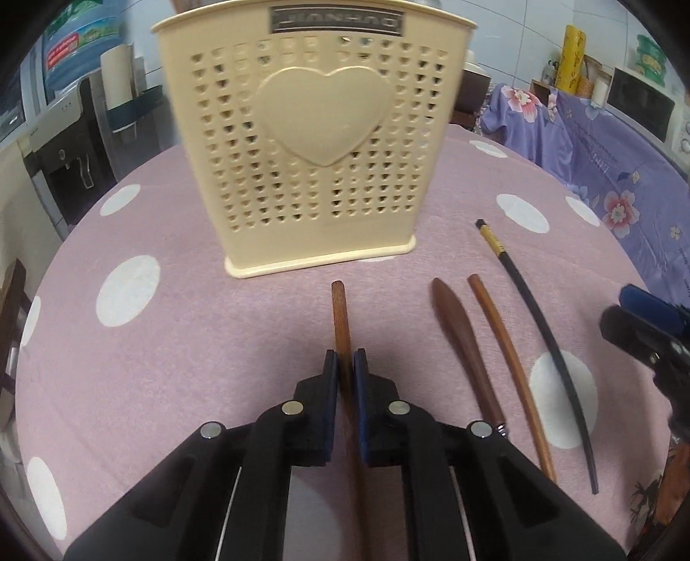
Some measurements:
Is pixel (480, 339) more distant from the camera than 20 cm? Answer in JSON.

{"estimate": false}

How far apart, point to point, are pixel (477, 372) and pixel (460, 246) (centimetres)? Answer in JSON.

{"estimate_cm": 10.4}

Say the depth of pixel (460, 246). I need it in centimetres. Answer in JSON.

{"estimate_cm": 18.8}

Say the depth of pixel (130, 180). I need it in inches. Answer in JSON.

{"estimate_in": 10.6}

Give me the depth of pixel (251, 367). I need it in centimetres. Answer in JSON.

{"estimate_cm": 12.6}

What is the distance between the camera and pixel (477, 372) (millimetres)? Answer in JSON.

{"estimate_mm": 121}

